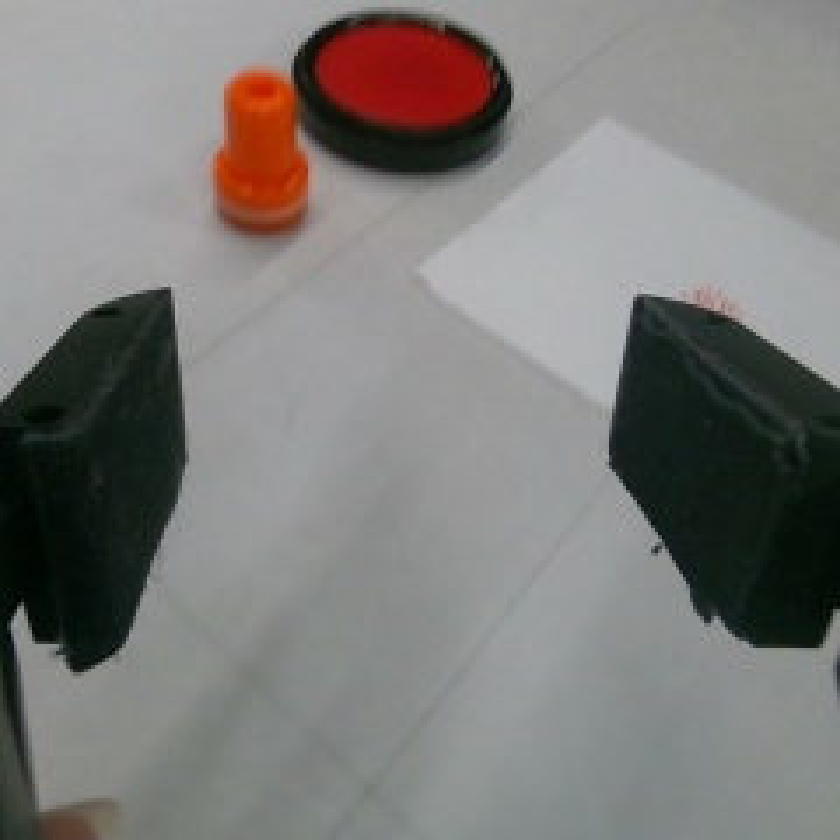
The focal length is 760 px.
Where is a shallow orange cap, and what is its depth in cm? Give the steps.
Location: (260, 159)
Opposite edges: (260, 71), (260, 229)
Apparent size = 229 − 71 = 158 px
Physical size ≈ 3.8 cm
Distance from the camera = focal length × physical size / apparent size = 760 × 3.8 / 158 = 18.3 cm
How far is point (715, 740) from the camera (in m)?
0.14
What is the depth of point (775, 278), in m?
0.21
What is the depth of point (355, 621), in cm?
14.6
